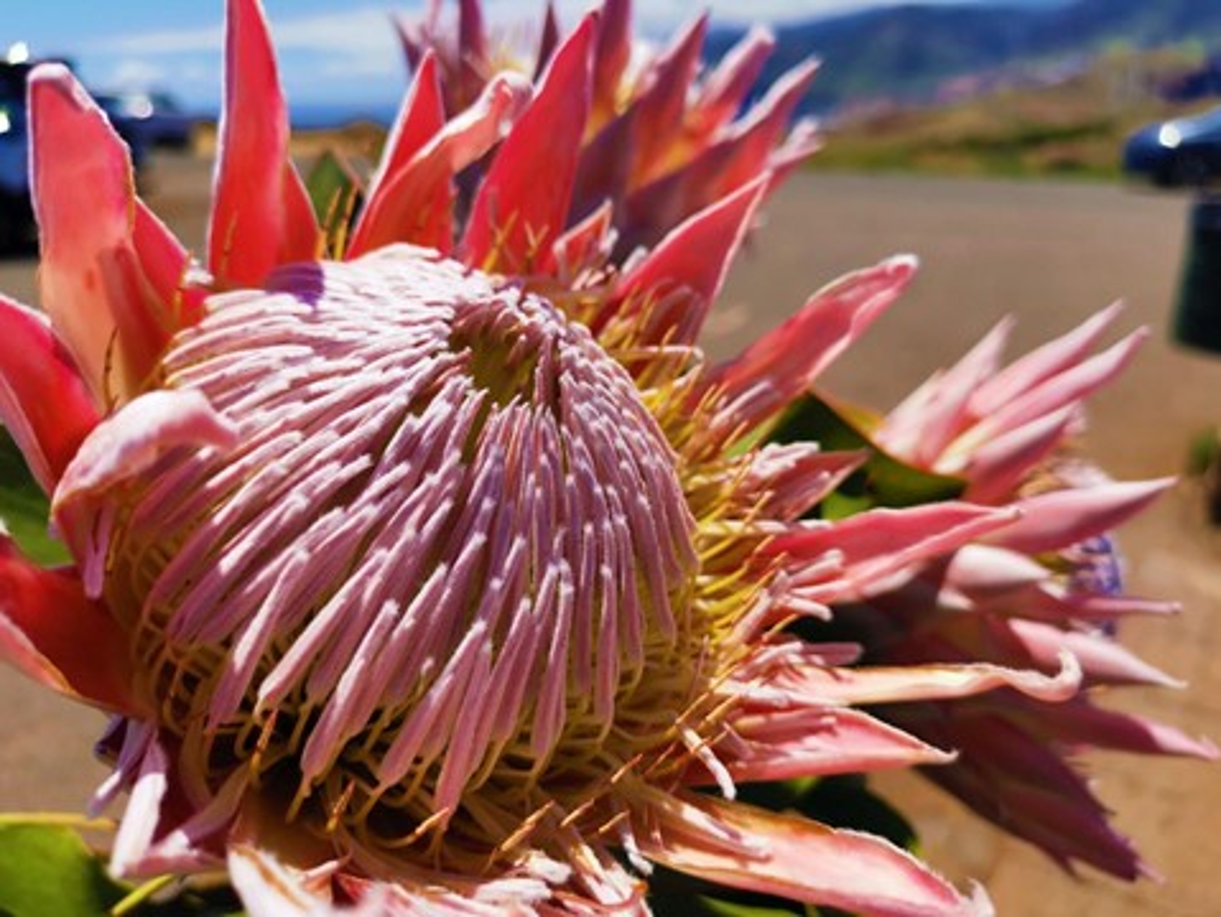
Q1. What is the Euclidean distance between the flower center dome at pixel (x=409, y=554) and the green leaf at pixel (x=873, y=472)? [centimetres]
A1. about 11.5 centimetres

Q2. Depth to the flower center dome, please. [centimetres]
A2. about 32.4 centimetres

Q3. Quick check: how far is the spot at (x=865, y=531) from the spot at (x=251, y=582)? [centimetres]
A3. about 11.0 centimetres

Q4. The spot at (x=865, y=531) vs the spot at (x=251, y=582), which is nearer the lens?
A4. the spot at (x=251, y=582)

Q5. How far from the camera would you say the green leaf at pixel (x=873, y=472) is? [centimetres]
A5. about 40.6 centimetres

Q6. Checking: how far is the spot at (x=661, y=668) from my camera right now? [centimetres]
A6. about 36.3 centimetres

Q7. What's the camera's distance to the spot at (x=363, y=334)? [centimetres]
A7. about 34.0 centimetres

